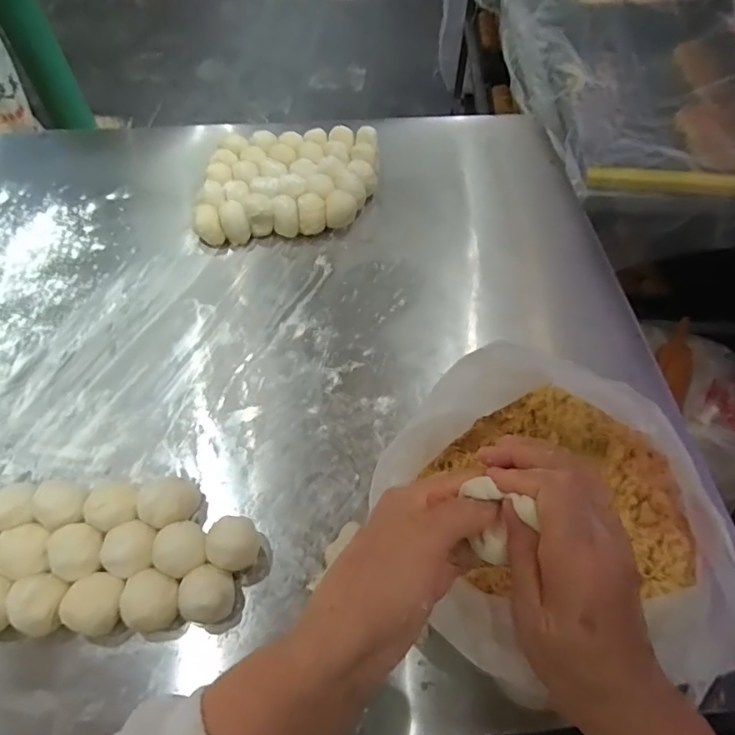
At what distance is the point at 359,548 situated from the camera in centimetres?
26.1

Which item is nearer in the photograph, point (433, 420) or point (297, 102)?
point (433, 420)

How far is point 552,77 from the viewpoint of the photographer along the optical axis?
2.941ft

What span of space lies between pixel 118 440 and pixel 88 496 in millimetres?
81

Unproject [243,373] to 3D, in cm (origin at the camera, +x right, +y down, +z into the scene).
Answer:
(-13.4, 0.7, 54.3)

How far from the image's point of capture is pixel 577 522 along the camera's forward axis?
9.88 inches

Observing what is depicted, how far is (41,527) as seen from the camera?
41.6 cm

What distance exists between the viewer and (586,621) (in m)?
0.236

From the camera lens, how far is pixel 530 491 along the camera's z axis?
0.877 feet

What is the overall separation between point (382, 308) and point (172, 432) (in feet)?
0.873

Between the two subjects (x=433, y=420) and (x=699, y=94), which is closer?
(x=433, y=420)

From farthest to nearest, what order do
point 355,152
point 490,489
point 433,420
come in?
1. point 355,152
2. point 433,420
3. point 490,489

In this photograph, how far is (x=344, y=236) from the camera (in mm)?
655

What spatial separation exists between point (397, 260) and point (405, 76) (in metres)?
2.017

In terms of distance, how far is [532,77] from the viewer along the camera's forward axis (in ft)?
3.092

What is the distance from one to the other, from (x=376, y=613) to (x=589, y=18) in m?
1.148

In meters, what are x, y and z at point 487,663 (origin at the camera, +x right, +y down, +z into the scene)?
(0.072, 0.178, 0.301)

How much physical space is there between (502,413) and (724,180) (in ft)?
1.895

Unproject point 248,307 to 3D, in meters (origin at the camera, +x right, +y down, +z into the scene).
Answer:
(-0.140, -0.070, 0.591)

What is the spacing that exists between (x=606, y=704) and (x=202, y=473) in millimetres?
364

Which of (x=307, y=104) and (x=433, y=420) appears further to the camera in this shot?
(x=307, y=104)

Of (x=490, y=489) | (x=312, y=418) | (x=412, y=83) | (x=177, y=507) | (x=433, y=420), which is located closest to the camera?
(x=490, y=489)

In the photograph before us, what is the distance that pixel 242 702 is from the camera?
0.749 ft
